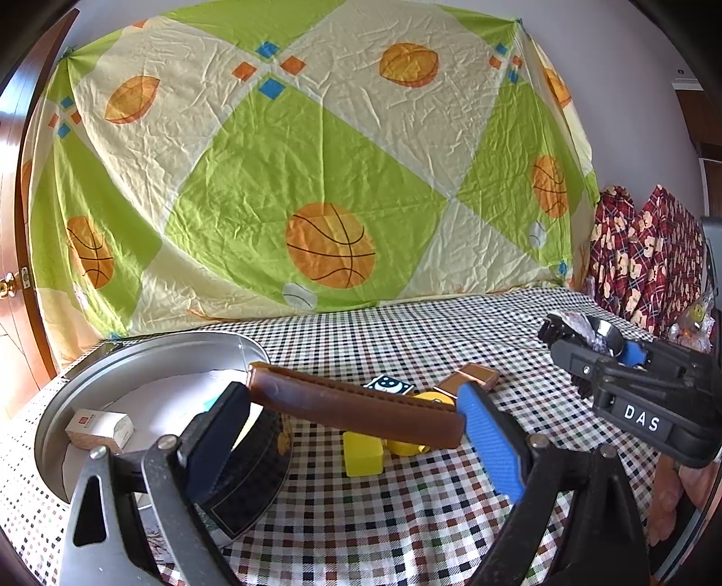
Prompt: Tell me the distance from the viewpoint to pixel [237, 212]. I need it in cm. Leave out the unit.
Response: 41.9

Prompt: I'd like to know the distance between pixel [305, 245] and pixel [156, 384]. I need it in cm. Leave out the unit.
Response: 32.4

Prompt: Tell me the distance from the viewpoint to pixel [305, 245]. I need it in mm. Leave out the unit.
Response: 461

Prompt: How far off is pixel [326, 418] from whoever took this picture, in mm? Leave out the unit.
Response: 107

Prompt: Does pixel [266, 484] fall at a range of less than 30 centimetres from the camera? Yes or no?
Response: yes

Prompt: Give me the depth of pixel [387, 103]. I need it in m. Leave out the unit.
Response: 0.401

